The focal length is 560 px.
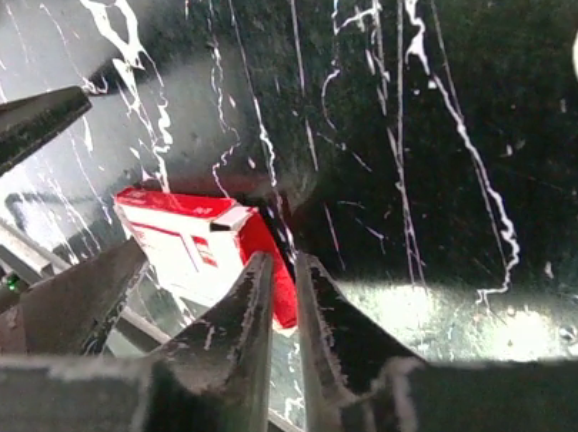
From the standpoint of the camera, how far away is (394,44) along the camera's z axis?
9.1cm

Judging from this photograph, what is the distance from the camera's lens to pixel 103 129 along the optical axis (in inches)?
7.62

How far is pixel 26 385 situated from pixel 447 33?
0.241 feet

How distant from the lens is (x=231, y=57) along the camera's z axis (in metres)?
0.122

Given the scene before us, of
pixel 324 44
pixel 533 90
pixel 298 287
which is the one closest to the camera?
pixel 533 90

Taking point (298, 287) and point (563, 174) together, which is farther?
point (298, 287)

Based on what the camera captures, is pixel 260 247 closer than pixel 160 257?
Yes

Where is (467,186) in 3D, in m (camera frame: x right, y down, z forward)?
(0.032, -0.005, 0.098)

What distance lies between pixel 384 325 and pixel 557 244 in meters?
0.032

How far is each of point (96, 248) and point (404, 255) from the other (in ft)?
0.684

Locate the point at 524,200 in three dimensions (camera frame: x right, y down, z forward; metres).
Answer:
(0.039, -0.003, 0.092)

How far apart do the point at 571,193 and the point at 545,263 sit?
1.6cm

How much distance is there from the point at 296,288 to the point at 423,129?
2.58 inches

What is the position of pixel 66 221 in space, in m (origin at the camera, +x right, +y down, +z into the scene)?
(-0.118, 0.003, 0.297)

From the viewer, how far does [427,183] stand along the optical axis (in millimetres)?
104

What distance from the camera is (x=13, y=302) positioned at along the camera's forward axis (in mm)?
424

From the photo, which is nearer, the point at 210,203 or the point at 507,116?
the point at 507,116

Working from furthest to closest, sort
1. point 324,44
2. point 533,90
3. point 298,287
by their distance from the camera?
point 298,287 > point 324,44 > point 533,90

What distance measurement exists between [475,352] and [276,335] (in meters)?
0.086

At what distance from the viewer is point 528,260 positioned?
0.098 m

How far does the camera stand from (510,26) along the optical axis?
7.6 cm

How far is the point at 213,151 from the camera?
0.151 meters

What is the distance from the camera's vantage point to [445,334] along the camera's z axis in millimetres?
127
